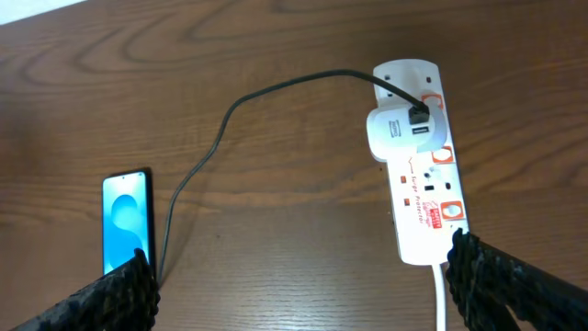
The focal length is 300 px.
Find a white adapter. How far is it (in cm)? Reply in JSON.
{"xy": [411, 143], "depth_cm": 26.5}
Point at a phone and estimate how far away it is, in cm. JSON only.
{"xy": [127, 188], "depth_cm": 39.4}
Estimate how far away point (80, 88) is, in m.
0.452
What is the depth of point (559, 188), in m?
0.282
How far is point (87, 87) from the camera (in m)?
0.448
